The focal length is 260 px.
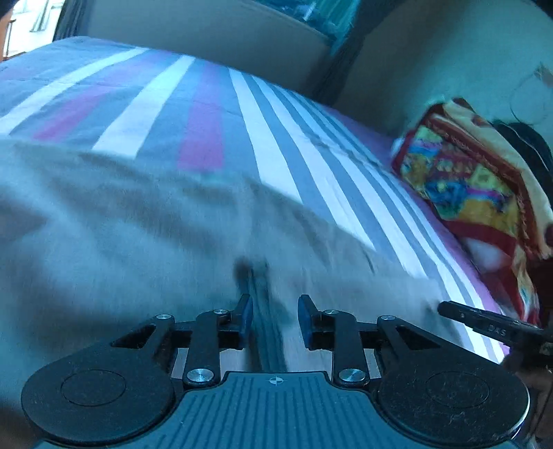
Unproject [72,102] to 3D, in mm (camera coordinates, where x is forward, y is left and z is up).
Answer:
(260, 309, 207)

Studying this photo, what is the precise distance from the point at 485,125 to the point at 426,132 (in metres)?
0.250

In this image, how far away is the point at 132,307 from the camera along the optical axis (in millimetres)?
130

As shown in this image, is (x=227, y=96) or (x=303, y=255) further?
(x=227, y=96)

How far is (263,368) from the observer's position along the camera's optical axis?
0.439ft

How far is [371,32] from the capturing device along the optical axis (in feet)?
4.573

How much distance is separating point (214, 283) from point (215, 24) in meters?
1.809

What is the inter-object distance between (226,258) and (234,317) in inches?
3.41

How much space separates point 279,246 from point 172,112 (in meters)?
0.294

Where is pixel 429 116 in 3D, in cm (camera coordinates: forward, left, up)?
(79.1, -58.9, 47.0)

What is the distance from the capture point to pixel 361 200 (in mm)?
429

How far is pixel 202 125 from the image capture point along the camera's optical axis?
361 millimetres

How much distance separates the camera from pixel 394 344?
0.074 meters

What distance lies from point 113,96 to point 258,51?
155.1 cm

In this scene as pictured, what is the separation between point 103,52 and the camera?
510 millimetres

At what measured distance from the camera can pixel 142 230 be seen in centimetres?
17.0

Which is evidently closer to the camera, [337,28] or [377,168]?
[377,168]

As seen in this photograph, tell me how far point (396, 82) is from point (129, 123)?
79.47 inches

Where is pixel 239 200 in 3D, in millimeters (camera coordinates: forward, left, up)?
(238, 34, 36)

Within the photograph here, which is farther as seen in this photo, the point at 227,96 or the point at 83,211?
the point at 227,96

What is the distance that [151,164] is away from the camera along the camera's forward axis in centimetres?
24.1

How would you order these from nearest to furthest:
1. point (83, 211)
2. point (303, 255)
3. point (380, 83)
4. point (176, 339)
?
1. point (176, 339)
2. point (83, 211)
3. point (303, 255)
4. point (380, 83)

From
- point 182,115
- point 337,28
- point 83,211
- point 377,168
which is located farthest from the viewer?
point 337,28
